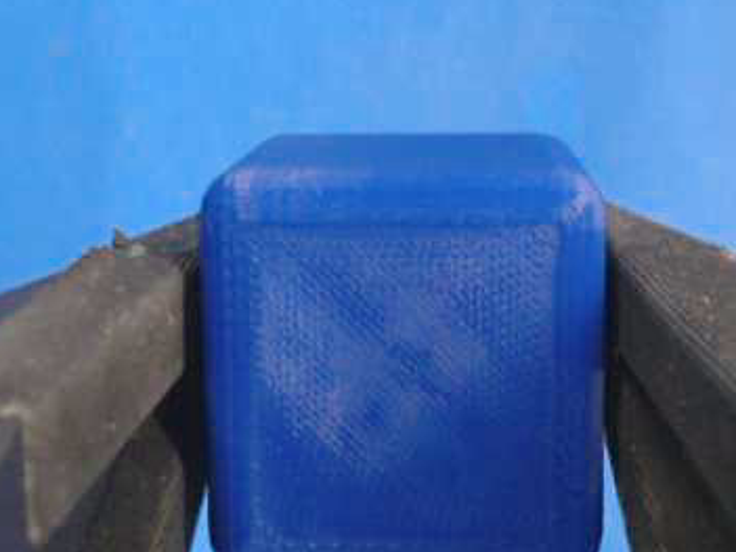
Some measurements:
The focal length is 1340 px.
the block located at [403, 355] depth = 123 millimeters
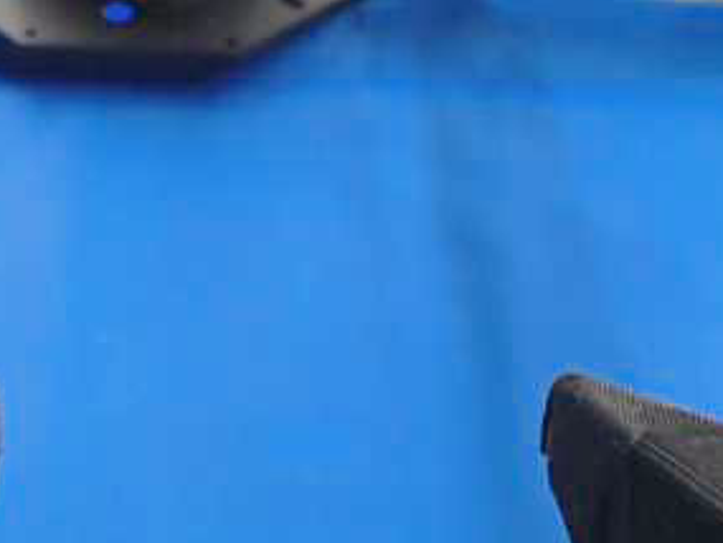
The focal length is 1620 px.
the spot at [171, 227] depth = 567 millimeters
